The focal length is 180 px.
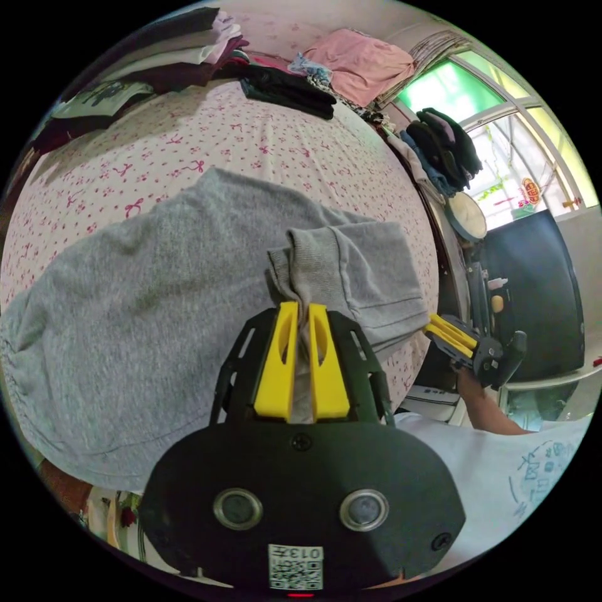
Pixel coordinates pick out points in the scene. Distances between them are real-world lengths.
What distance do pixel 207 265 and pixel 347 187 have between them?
429 mm

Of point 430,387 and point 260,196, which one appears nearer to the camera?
point 260,196

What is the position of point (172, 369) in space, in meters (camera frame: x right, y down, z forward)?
(-0.154, 0.074, 0.162)

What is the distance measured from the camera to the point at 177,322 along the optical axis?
17.9 centimetres

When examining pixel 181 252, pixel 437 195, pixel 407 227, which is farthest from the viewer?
pixel 437 195

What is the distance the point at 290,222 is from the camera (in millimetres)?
275

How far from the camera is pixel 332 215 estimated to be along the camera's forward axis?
1.018 ft

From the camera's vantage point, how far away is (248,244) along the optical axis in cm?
23.8

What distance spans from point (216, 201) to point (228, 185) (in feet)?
0.140

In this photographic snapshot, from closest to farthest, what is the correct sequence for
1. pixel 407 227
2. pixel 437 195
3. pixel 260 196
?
pixel 260 196
pixel 407 227
pixel 437 195

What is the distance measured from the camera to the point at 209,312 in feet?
0.661

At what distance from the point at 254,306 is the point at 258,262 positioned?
64 millimetres

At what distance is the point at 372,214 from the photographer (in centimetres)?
45.3

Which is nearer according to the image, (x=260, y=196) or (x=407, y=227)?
(x=260, y=196)

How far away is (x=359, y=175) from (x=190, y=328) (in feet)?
2.025

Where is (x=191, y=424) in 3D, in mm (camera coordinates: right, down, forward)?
(-134, 141, 155)

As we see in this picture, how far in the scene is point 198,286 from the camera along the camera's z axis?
19.8 centimetres

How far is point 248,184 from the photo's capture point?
23.9cm

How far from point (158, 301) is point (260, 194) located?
219mm

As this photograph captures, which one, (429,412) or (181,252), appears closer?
(181,252)

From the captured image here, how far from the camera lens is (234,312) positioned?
21.6 centimetres

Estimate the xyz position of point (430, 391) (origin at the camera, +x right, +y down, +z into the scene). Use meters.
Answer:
(0.853, 0.586, 0.932)

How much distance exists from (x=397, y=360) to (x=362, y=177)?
0.568 metres
